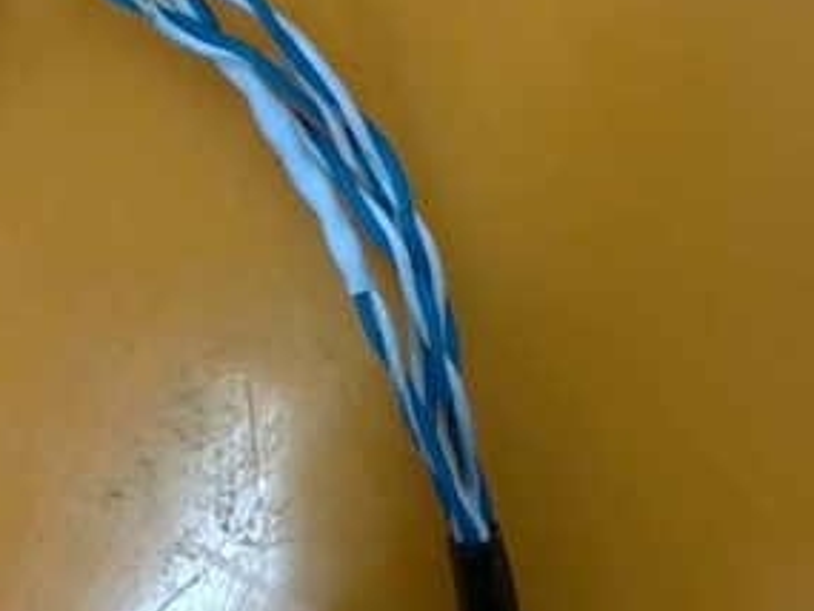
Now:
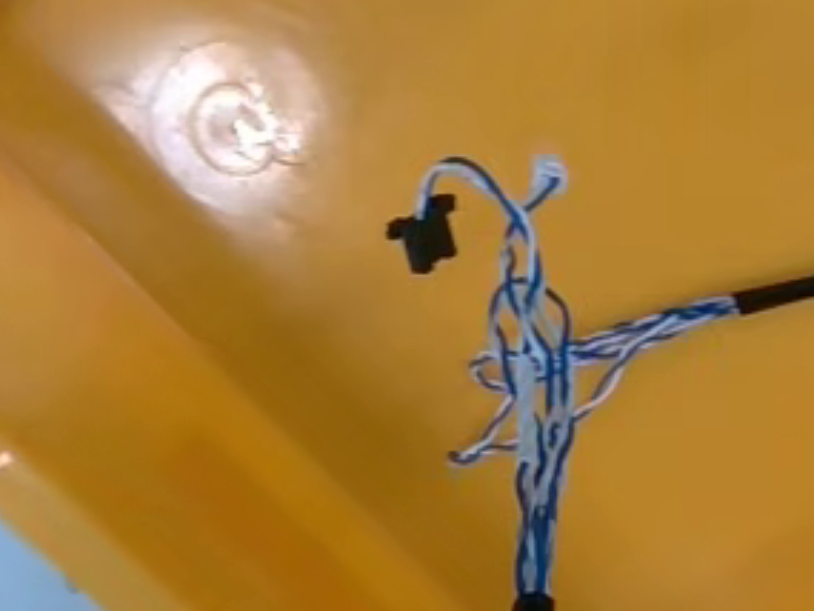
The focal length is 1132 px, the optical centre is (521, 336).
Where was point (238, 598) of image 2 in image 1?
out of view
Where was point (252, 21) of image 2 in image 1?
out of view
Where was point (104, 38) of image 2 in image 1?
out of view
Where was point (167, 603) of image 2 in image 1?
out of view
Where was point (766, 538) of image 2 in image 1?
out of view
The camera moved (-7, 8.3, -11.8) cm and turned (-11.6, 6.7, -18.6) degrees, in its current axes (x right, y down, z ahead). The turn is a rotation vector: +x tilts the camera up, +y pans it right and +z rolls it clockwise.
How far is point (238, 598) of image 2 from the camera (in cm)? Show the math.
Same point in image 1: out of view, so can't triangulate
Depth: about 24.1 cm
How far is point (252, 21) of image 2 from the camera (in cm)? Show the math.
Same point in image 1: out of view, so can't triangulate
Depth: about 24.7 cm
